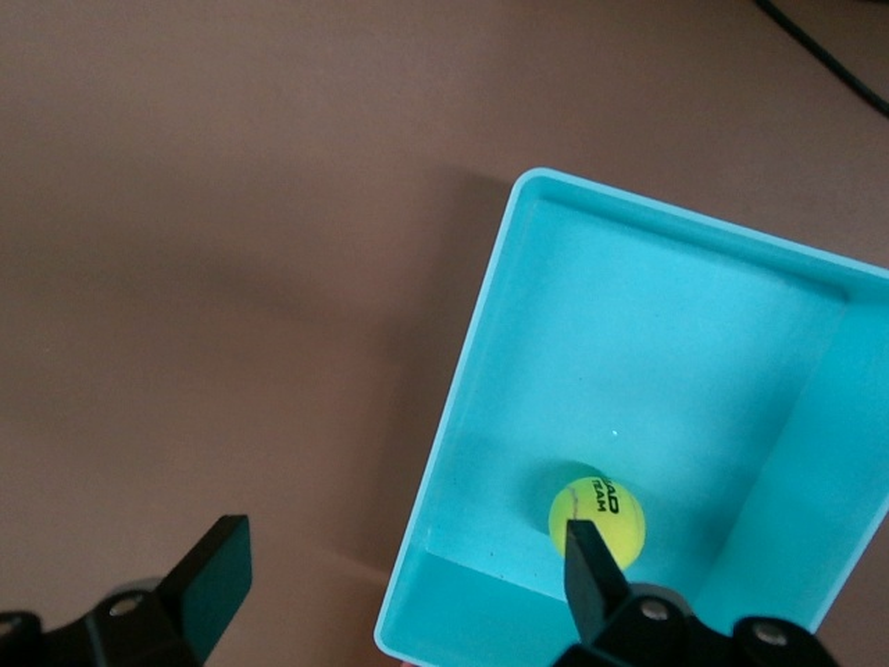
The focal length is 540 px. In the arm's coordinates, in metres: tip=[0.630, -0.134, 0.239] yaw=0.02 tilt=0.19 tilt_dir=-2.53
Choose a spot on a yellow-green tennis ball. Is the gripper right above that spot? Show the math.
Yellow-green tennis ball: at (597, 499)
Spot straight below the gripper: (465, 386)
Gap right in the image ~ 0.083 m
Gap up in the image ~ -0.093 m
Image right, in the arm's axes = (cos(yaw), sin(yaw)) = (cos(0.02), sin(0.02)) = (1.000, 0.020)
Image up, in the arm's axes = (-sin(yaw), cos(yaw)) = (-0.020, 1.000)
Move = gap right * image right + gap up * image up = 0.083 * (1.000, 0.020) + (-0.093) * (-0.020, 1.000) = (0.085, -0.091) m
New position = tip + move = (0.630, -0.134) + (0.085, -0.091) = (0.715, -0.225) m
Length of the move = sqrt(0.085**2 + (-0.091)**2) = 0.125 m
Lined up (within 0.02 m)? 0.125 >= 0.02, so no
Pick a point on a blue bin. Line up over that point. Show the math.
Blue bin: at (696, 357)
Spot straight below the gripper: (465, 386)
Gap right in the image ~ 0.151 m
Gap up in the image ~ -0.004 m
Image right, in the arm's axes = (cos(yaw), sin(yaw)) = (cos(0.02), sin(0.02)) = (1.000, 0.020)
Image up, in the arm's axes = (-sin(yaw), cos(yaw)) = (-0.020, 1.000)
Move = gap right * image right + gap up * image up = 0.151 * (1.000, 0.020) + (-0.004) * (-0.020, 1.000) = (0.151, -0.001) m
New position = tip + move = (0.630, -0.134) + (0.151, -0.001) = (0.781, -0.135) m
Length of the move = sqrt(0.151**2 + (-0.001)**2) = 0.151 m
Lined up before moving (within 0.02 m)? 0.151 >= 0.02, so no
